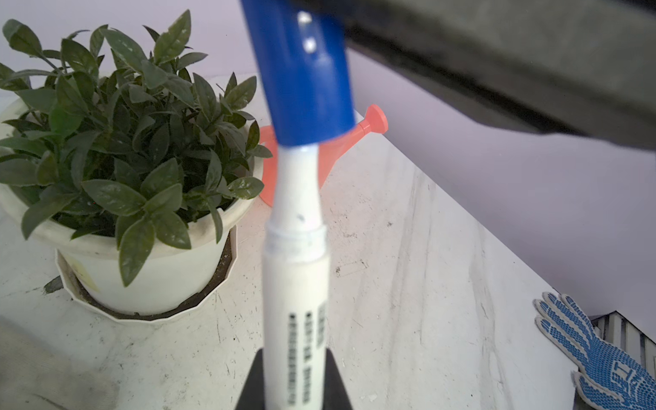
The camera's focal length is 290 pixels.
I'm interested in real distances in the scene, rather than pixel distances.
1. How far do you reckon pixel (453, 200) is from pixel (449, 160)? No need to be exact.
approx. 89 millimeters
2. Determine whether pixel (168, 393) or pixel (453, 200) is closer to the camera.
pixel (168, 393)
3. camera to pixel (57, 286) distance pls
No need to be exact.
approx. 231 millimeters
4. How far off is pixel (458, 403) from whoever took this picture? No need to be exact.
approx. 331 millimeters
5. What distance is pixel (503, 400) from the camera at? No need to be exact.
approx. 357 millimeters
